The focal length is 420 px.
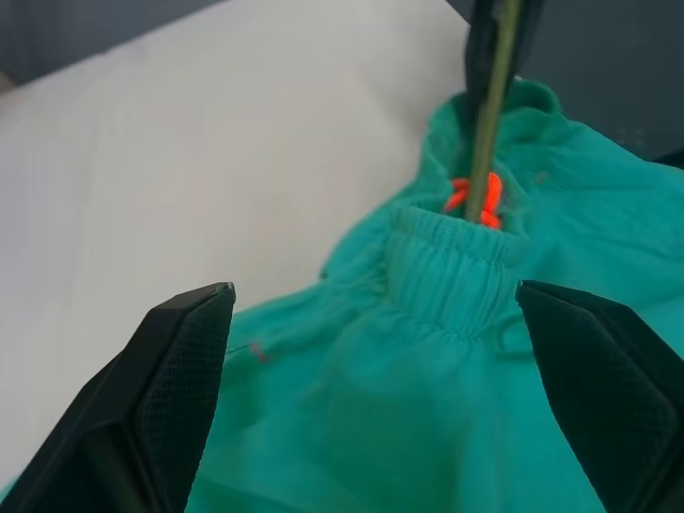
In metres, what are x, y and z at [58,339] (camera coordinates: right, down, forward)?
(-0.199, 0.056, 0.293)

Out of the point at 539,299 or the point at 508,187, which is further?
the point at 508,187

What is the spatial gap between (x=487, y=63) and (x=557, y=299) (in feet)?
0.504

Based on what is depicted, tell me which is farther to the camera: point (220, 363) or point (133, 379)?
point (220, 363)

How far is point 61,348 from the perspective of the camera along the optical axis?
0.287 meters

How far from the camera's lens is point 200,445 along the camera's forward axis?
0.079m

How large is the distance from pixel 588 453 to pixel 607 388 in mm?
15

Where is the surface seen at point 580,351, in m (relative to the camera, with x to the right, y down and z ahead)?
(0.045, 0.017, 0.079)

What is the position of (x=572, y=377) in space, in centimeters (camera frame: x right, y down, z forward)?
(4.5, 2.3, 8.2)

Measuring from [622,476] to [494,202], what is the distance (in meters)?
0.142

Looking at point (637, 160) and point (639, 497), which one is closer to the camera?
point (639, 497)

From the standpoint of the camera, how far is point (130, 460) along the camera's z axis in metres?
0.058

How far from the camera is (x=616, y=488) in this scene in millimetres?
69

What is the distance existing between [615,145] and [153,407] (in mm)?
257

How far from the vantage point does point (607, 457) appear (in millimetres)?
71

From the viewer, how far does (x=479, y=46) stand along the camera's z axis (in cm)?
20.2

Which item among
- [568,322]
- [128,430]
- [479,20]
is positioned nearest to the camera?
[128,430]

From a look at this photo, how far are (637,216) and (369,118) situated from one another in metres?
0.200

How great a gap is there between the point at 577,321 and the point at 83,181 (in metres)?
0.439

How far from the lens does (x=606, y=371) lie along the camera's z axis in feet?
0.234

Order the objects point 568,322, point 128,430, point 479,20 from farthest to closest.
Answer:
point 479,20
point 568,322
point 128,430

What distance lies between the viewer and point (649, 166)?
0.218 m

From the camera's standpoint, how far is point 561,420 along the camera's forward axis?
0.086 metres
